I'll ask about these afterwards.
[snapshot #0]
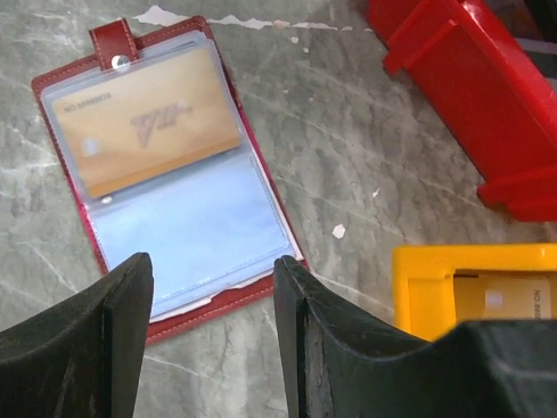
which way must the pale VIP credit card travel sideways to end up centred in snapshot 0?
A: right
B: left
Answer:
A
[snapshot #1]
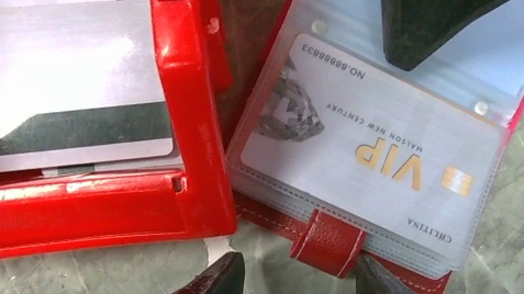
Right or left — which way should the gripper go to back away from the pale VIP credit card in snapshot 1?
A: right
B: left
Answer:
B
